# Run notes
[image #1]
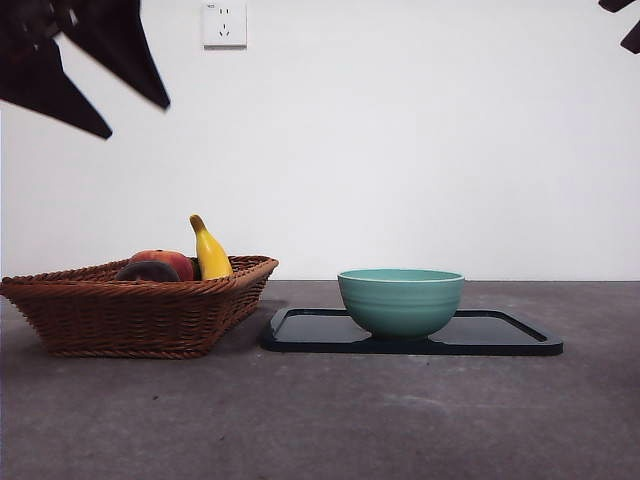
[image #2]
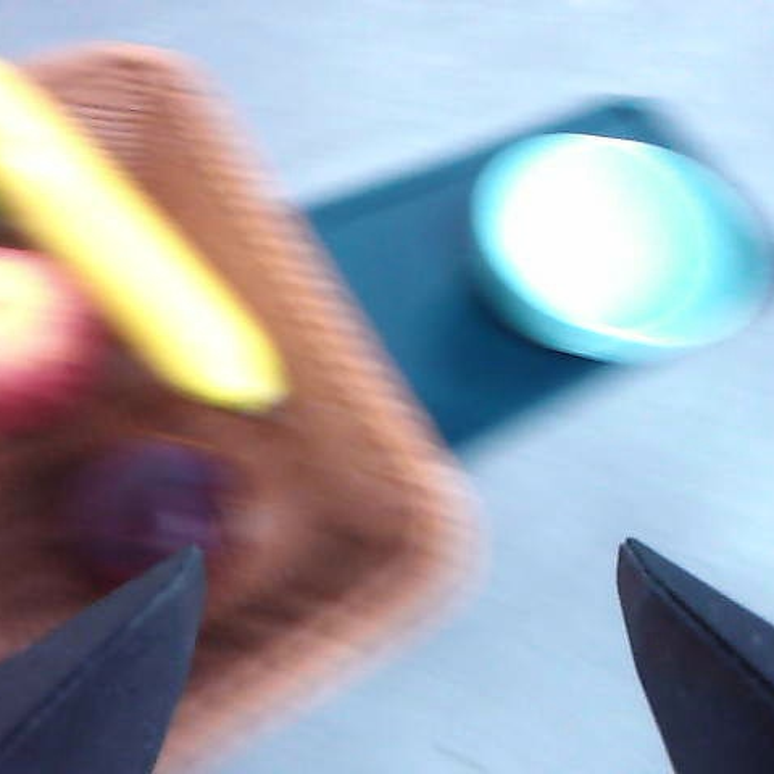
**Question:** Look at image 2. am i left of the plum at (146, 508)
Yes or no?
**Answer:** No

